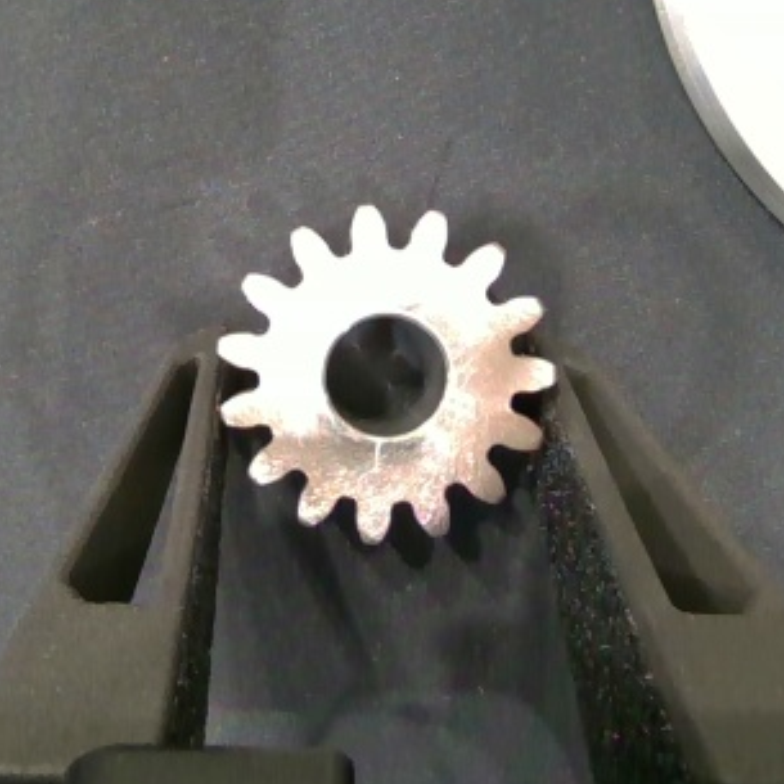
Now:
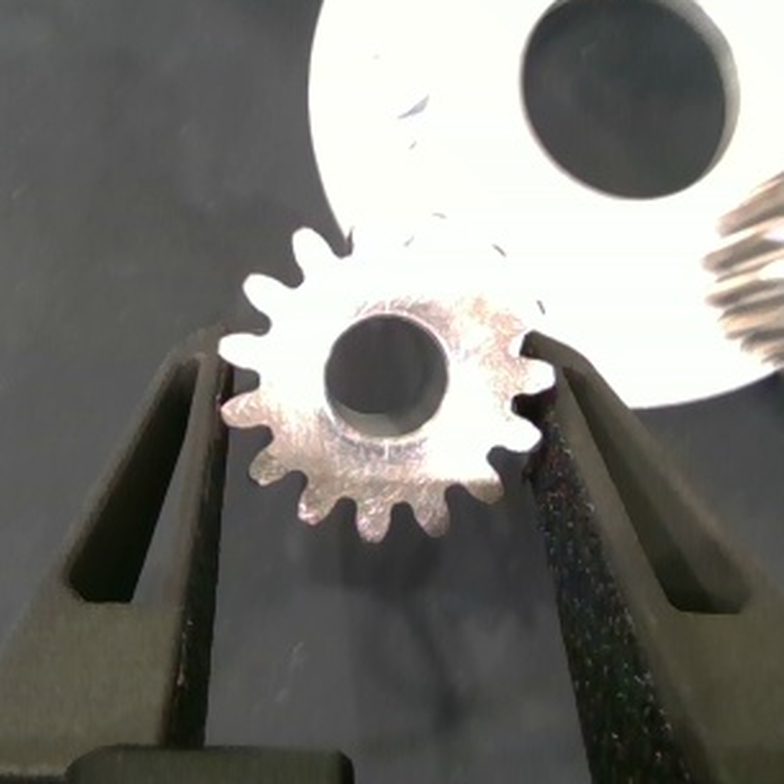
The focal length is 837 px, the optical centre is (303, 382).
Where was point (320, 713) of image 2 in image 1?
[522, 720]
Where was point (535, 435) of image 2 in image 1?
on the gripper
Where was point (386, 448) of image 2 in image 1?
moved
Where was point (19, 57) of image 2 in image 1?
out of view
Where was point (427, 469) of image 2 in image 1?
moved
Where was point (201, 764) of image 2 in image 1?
on the gripper
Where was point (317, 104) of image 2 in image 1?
out of view
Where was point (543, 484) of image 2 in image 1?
on the gripper
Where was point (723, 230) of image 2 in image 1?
out of view
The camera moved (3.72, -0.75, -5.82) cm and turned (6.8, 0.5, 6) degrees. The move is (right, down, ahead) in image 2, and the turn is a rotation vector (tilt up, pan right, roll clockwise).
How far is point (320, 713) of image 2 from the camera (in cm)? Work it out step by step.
Same point in image 1: (522, 720)
Lens distortion: small
Without the rotation = (522, 720) rotated by (-6.8, -0.5, -6) degrees = (568, 814)
Shift in x = 568 - 320 = 248 px
Pixels from centre = 568 - 303 = 265 px
Depth = (focal length · move right - pixels from centre · move ahead) / shift = (837 · 3.72 - 265 · (-5.82)) / 248 = (3113.64 - (-1542.3)) / 248 = 4655.94 / 248 = 18.8 cm
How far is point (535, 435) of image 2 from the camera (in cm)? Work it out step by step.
Same point in image 1: it moves with the camera, so can't triangulate
Estimated depth ≈ 10.3 cm
